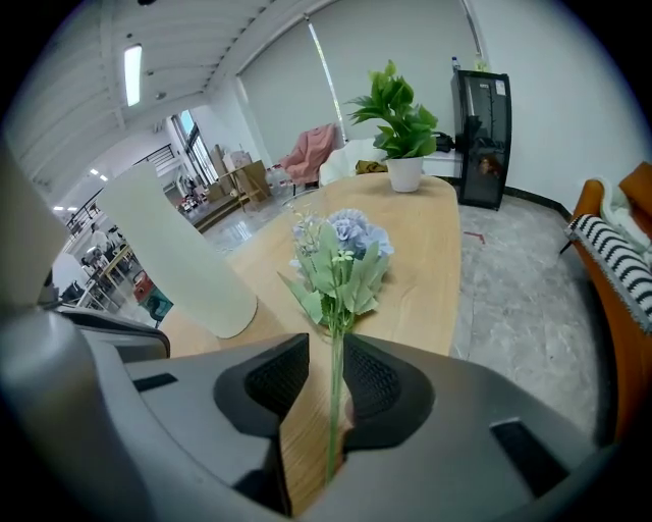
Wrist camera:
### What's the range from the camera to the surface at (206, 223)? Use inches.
104.6 in

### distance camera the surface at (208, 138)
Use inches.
115.1 in

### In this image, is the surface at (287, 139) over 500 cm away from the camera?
no

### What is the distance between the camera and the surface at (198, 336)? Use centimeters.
21.1 cm

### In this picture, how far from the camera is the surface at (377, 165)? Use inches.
51.8 in

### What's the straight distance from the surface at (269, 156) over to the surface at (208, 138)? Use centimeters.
233.4 cm

